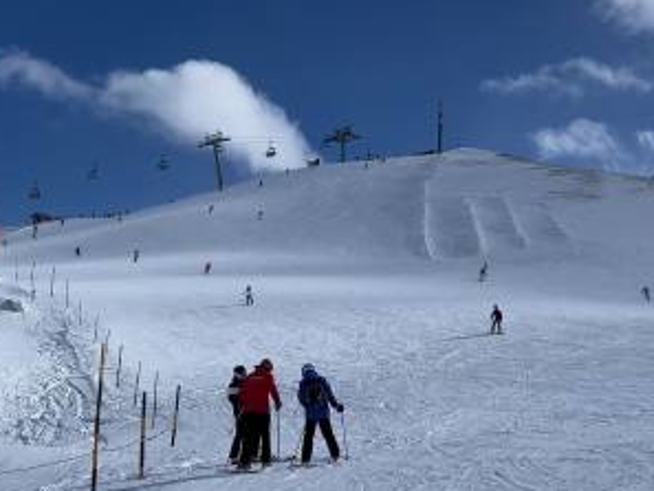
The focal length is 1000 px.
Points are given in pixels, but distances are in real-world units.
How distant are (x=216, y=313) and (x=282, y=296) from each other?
784 centimetres

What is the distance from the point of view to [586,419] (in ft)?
58.0

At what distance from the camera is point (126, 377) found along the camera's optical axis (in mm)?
28296

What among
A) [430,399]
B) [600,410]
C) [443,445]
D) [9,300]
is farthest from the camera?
[9,300]

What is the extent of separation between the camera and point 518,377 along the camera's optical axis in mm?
26002

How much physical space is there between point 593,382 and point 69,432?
1235cm

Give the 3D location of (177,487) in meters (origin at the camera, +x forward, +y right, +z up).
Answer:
(12.91, -1.84, -3.02)

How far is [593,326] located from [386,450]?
23880 millimetres

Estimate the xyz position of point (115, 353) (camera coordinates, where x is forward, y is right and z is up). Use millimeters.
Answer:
(30825, -6213, -3197)

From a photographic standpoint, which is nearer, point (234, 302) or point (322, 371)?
point (322, 371)

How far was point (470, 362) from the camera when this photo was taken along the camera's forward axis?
29.4 meters

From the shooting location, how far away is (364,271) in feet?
227

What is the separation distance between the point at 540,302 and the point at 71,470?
120 ft

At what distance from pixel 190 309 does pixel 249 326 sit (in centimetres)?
552

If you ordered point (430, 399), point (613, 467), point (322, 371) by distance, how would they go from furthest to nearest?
point (322, 371) → point (430, 399) → point (613, 467)

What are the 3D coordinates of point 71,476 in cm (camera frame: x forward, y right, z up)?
(1550, -374, -342)

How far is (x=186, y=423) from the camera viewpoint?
2208 centimetres

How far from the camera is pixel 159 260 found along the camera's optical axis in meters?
73.3

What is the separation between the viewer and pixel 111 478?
580 inches

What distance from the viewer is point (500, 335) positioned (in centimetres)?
3560

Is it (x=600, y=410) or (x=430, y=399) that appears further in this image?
(x=430, y=399)

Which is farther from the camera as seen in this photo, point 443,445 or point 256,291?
point 256,291

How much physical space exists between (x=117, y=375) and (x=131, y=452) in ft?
32.0
